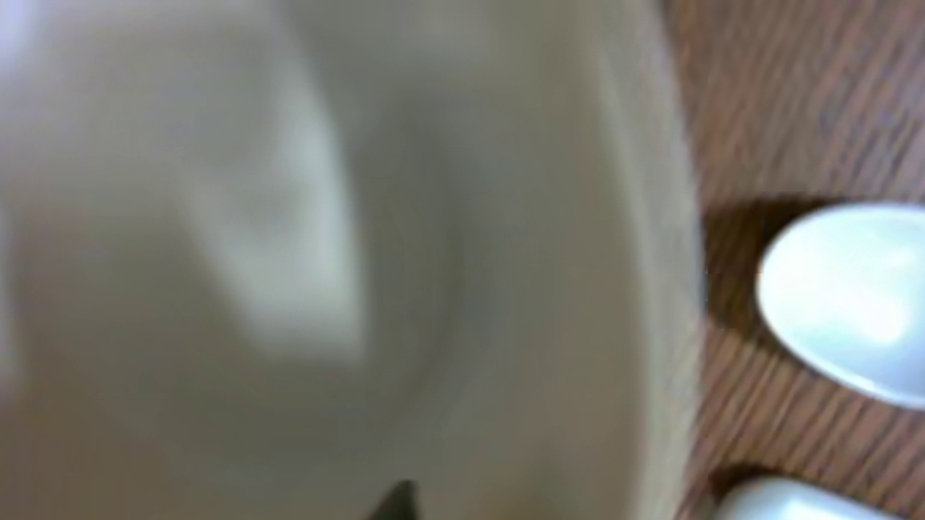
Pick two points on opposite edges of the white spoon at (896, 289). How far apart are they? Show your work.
Actual size ≈ 3.6 cm
Edges: (896, 204), (896, 402)
Apparent size = 402 - 204 = 198 px
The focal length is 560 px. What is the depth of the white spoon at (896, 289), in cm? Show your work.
Depth = focal length × actual size / apparent size = 560 × 3.6 / 198 = 10.2 cm
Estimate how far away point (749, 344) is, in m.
0.110
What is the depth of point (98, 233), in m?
0.136
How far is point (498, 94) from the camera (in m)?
0.105
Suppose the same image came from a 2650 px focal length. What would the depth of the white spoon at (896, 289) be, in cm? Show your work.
Depth = focal length × actual size / apparent size = 2650 × 3.6 / 198 = 48.2 cm
